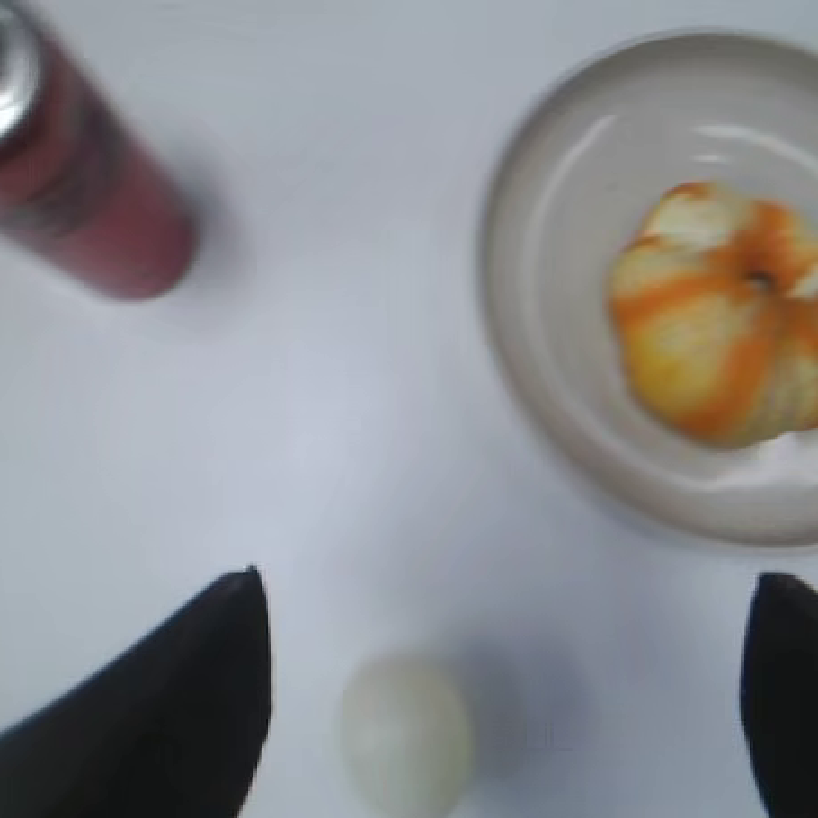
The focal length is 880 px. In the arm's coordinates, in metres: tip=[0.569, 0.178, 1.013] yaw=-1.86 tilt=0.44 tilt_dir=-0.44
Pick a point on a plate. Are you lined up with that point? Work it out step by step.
Plate: at (533, 270)
Where the gripper would land: (459, 536)
Gap right in the image ≈ 0.027 m
Gap up in the image ≈ 0.104 m
Image right, in the arm's axes = (cos(yaw), sin(yaw)) = (cos(-1.86), sin(-1.86)) = (-0.285, -0.958)
Image up, in the arm's axes = (-sin(yaw), cos(yaw)) = (0.958, -0.285)
Move = gap right × image right + gap up × image up = 0.027 × (-0.285, -0.958) + 0.104 × (0.958, -0.285) = (0.092, -0.056) m
Target = tip + move = (0.569, 0.178) + (0.092, -0.056) = (0.661, 0.122) m
Distance to move = √(0.092² + (-0.056)²) = 0.108 m
Lined up (within 0.02 m)? 0.108 ≥ 0.02, so no
